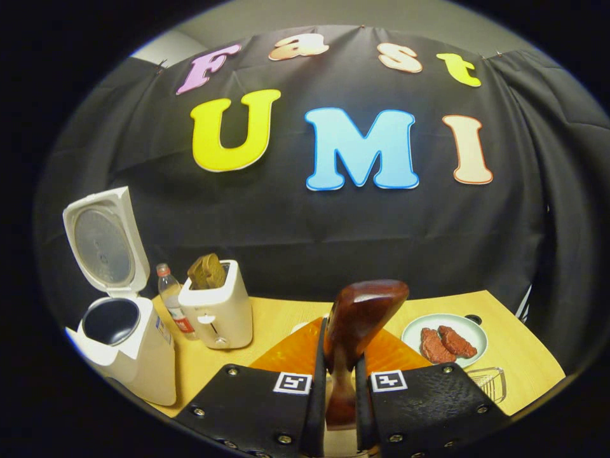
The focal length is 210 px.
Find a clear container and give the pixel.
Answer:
(489, 381)

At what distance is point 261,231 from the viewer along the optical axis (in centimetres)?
61.3

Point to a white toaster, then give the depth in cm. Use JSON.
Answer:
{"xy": [217, 312], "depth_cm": 31.1}

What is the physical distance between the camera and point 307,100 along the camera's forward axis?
525 mm

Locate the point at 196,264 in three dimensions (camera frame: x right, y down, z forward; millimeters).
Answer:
(-230, 82, 381)

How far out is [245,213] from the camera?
60.9cm

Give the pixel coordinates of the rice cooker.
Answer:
[121,343]

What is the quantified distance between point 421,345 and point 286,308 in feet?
1.155

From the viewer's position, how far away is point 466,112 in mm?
450

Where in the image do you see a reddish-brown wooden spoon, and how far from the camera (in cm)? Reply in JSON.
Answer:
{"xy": [365, 312], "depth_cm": 6.9}

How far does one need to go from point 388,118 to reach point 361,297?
0.647 m

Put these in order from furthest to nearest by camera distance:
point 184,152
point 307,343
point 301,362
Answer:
1. point 184,152
2. point 307,343
3. point 301,362

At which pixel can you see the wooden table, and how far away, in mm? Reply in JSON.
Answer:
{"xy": [273, 317], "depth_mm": 473}

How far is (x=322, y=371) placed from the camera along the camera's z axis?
76 millimetres

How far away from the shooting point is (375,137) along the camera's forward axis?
0.526m

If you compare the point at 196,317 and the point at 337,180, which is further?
the point at 337,180

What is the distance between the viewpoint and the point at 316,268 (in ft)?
2.014

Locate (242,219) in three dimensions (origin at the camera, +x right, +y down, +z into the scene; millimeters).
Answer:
(-195, -35, 613)

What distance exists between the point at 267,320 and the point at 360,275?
317mm

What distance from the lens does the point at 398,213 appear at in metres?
0.551

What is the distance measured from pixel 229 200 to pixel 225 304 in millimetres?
392

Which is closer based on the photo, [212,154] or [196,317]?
[196,317]

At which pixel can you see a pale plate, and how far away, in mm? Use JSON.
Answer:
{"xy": [469, 327], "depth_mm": 293}
